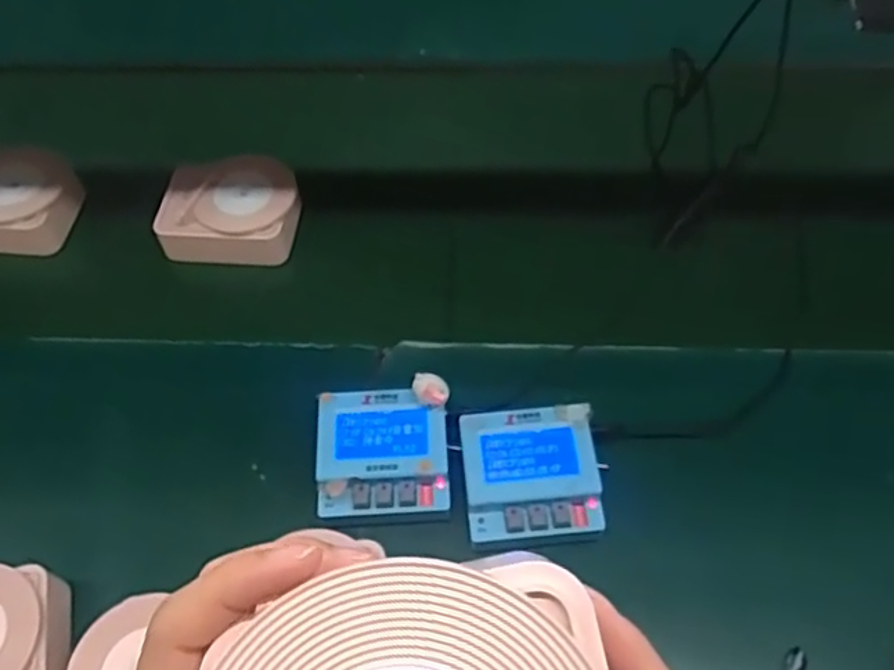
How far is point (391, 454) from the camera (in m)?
0.602
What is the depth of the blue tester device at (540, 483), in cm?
60.4
